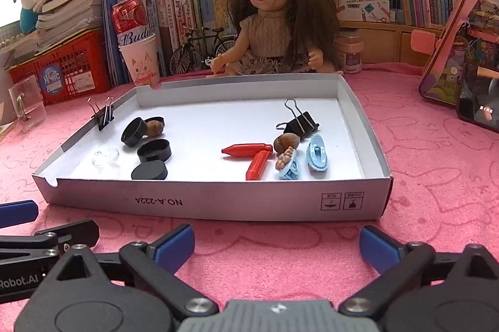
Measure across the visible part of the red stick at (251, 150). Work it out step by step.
Actual span ≈ 4.7 cm
Edges: (221, 150), (272, 150)
Apparent span = 272 - 221 = 51 px
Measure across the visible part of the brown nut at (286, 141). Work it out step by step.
Actual span ≈ 2.4 cm
Edges: (273, 146), (299, 138)
Apparent span = √((299 - 273)² + (146 - 138)²) = 27 px
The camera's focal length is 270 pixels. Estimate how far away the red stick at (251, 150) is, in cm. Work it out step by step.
Depth = focal length × actual span / apparent span = 270 × 4.7 / 51 = 24.9 cm
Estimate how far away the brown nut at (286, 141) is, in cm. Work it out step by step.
Depth = focal length × actual span / apparent span = 270 × 2.4 / 27 = 24.0 cm
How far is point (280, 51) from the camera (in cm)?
42.3
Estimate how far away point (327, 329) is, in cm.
4.8
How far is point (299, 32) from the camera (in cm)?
39.4
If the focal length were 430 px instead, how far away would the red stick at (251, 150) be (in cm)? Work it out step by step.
Depth = focal length × actual span / apparent span = 430 × 4.7 / 51 = 39.6 cm
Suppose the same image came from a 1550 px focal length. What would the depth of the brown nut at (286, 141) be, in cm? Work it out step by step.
Depth = focal length × actual span / apparent span = 1550 × 2.4 / 27 = 137.8 cm
